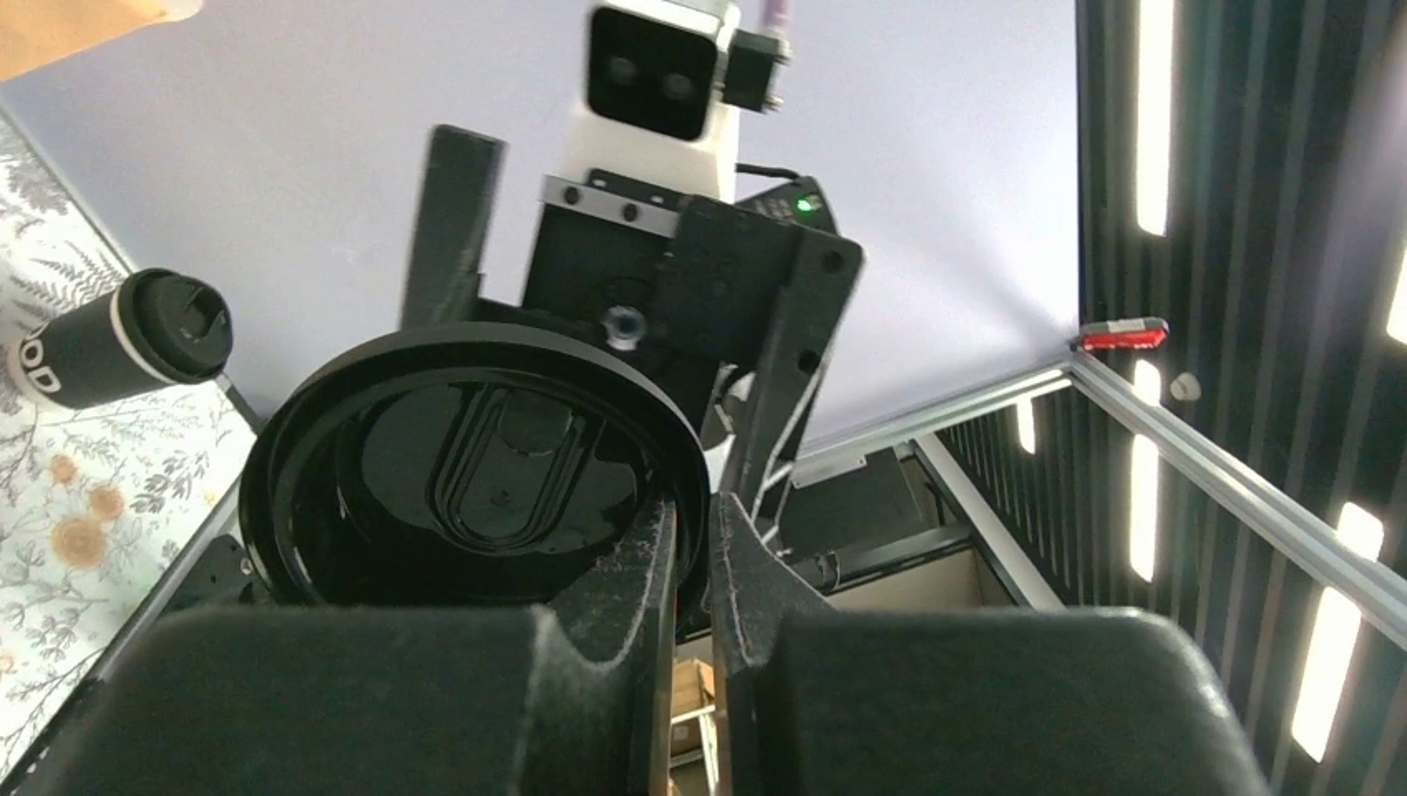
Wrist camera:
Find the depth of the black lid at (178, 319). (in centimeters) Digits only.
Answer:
51.9
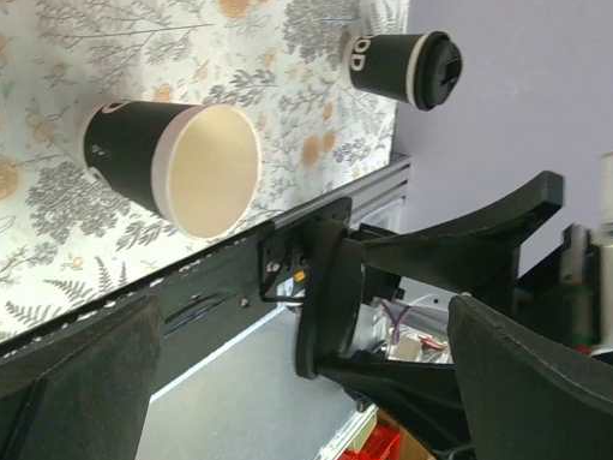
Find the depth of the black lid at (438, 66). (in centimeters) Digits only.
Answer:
57.1
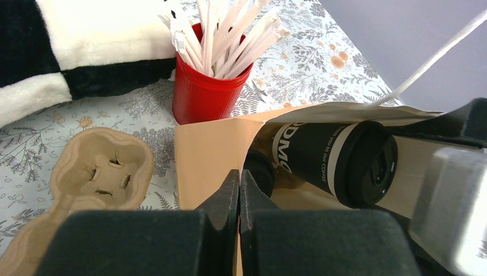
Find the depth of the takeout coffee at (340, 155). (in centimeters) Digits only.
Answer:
22.7
